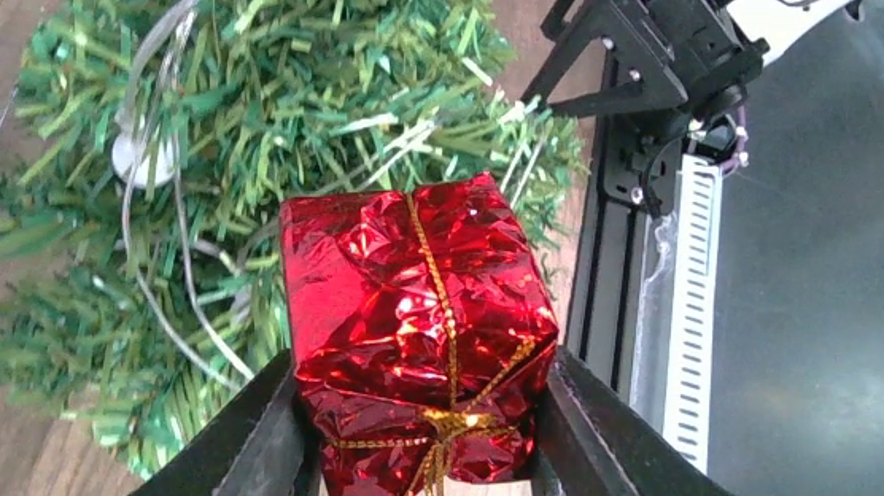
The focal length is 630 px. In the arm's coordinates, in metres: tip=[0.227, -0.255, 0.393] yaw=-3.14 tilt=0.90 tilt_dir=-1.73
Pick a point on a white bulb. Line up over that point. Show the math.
White bulb: pixel (129, 148)
Spot straight below the gripper: (423, 385)
Error right in the image ≈ -0.061 m
Error up in the image ≈ 0.054 m
Image right, in the arm's axes = (cos(yaw), sin(yaw)) = (cos(-3.14), sin(-3.14)) = (-1.000, -0.002)
Image up, in the arm's axes = (-sin(yaw), cos(yaw)) = (0.002, -1.000)
Move = error right × image right + error up × image up = -0.061 × (-1.000, -0.002) + 0.054 × (0.002, -1.000) = (0.061, -0.054) m
Target = tip + move = (0.227, -0.255) + (0.061, -0.054) = (0.288, -0.309) m
Length of the move = √(0.061² + (-0.054)²) = 0.081 m
Lined up to begin with (within 0.02 m)? 0.081 ≥ 0.02, so no
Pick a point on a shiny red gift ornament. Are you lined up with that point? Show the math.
Shiny red gift ornament: pixel (422, 318)
Spot straight below the gripper: (423, 385)
Error right in the image ≈ -0.004 m
Error up in the image ≈ 0.007 m
Image right, in the arm's axes = (cos(yaw), sin(yaw)) = (cos(-3.14), sin(-3.14)) = (-1.000, -0.002)
Image up, in the arm's axes = (-sin(yaw), cos(yaw)) = (0.002, -1.000)
Move = error right × image right + error up × image up = -0.004 × (-1.000, -0.002) + 0.007 × (0.002, -1.000) = (0.004, -0.007) m
Target = tip + move = (0.227, -0.255) + (0.004, -0.007) = (0.231, -0.262) m
Length of the move = √(0.004² + (-0.007)²) = 0.008 m
Lined up (within 0.02 m)? 0.008 < 0.02, so yes
